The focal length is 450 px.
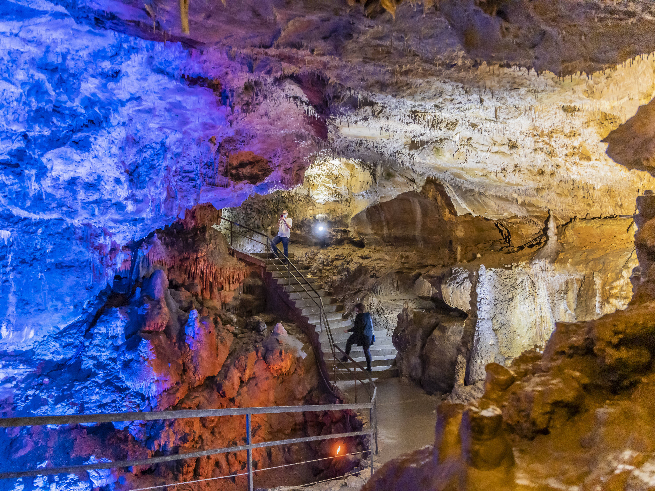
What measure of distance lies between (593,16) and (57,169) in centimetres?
626

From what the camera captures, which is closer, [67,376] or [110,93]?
[110,93]

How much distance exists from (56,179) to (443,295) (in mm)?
6837

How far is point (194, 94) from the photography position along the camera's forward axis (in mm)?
5566

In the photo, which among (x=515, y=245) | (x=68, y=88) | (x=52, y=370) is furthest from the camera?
(x=515, y=245)

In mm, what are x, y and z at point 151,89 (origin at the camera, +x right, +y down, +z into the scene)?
(-2064, -1841, 5312)

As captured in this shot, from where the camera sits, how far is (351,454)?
263 inches

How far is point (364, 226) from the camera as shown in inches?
572

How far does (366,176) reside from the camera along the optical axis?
462 inches

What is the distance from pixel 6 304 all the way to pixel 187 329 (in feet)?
9.18

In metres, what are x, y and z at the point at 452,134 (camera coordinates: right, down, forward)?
(2.03, -1.80, 7.36)

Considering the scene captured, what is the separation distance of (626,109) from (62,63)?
6713mm

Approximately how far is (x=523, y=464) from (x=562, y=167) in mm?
7051

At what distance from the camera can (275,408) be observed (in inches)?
120

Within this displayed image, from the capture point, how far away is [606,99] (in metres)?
5.52

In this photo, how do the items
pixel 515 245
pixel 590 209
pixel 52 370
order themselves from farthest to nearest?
pixel 515 245
pixel 590 209
pixel 52 370

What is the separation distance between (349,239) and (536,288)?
737cm

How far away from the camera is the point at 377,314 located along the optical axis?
11.0m

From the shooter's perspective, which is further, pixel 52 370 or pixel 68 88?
pixel 52 370

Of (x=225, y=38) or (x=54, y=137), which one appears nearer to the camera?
(x=225, y=38)

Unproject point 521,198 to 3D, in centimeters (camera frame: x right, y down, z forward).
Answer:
(424, -102, 988)

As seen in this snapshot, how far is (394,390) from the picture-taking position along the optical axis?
8.66m

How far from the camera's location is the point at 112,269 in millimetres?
7823
